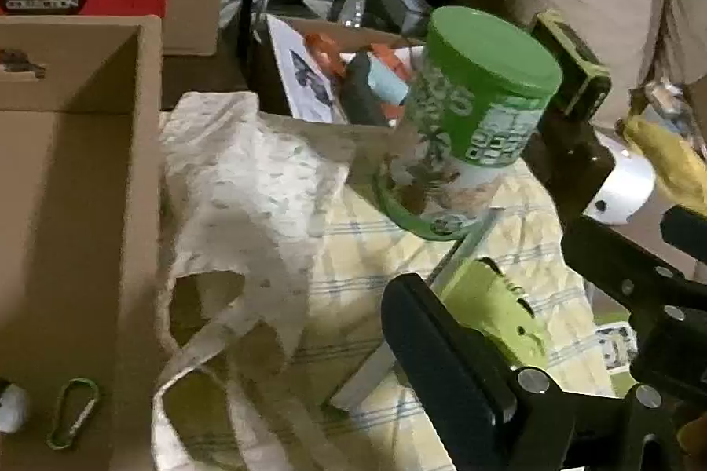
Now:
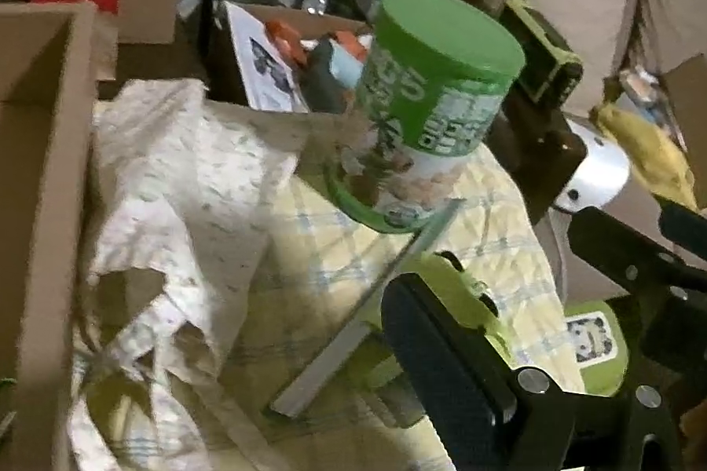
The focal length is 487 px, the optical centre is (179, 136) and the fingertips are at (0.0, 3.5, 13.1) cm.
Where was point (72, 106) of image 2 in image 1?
[146, 117]
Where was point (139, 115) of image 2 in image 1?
[199, 126]
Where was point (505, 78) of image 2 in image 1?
[545, 93]
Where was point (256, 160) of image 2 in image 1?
[310, 170]
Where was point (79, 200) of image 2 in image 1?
[158, 207]
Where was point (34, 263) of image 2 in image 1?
[124, 267]
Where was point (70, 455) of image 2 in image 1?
[147, 451]
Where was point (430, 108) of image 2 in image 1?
[477, 122]
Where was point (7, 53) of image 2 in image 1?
[69, 64]
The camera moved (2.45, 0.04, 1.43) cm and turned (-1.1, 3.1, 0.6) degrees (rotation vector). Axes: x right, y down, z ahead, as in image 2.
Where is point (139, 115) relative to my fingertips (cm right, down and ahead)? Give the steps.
Same point in image 1: (199, 126)
Lens distortion: small
Without the rotation = (199, 126) rotated by (1.1, -3.1, -0.6) degrees = (172, 117)
Disparity in x = 172 − 139 = 33 px
Pixels from centre = 172 − 179 = -7 px
Depth = (focal length × move right − pixels from centre × move ahead) / disparity = (487 × 2.45 − (-7) × 1.43) / 33 = (1193.15 − (-10.01)) / 33 = 1203.16 / 33 = 36.5 cm
Right of the camera = (x − centre x) × depth / focal length = (139 − 179) × 36.5 / 487 = -3.0 cm
Down from the camera = (y − centre y) × depth / focal length = (115 − 136) × 36.5 / 487 = -1.6 cm
Offset = (right, down, depth) − fingertips = (-3.0, -1.6, 36.5) − (0.0, 3.5, 13.1) = (-3.0, -5.1, 23.4) cm
Would closing now pinch that exact spot? no
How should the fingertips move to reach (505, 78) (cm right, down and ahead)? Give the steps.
Same point in image 1: (545, 93)
Lens distortion: too large to triangulate
Depth by eye ≈ 23.2 cm
Right of the camera ≈ 18.7 cm
Down from the camera ≈ -3.4 cm
Offset = (right, down, depth) − fingertips = (18.7, -3.4, 23.2) − (0.0, 3.5, 13.1) = (18.7, -6.9, 10.1) cm
Would closing now pinch that exact spot? no
